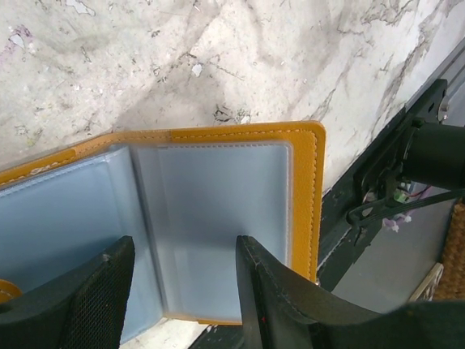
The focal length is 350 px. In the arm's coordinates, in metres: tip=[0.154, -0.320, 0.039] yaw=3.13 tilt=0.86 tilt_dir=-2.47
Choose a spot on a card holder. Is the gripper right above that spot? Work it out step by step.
Card holder: at (211, 219)
Going straight down, the gripper lands at: (175, 237)
Offset right in the image ≈ 0.011 m
Offset up in the image ≈ 0.009 m
Image right, in the arm's axes = (cos(yaw), sin(yaw)) = (cos(3.13), sin(3.13)) = (-1.000, 0.012)
Image up, in the arm's axes = (-sin(yaw), cos(yaw)) = (-0.012, -1.000)
Move = offset right × image right + offset up × image up = 0.011 × (-1.000, 0.012) + 0.009 × (-0.012, -1.000) = (-0.011, -0.009) m
Goal = tip + move = (0.154, -0.320) + (-0.011, -0.009) = (0.143, -0.329) m
Distance to move = √((-0.011)² + (-0.009)²) = 0.014 m
Lined up (within 0.02 m)? 0.014 < 0.02, so yes
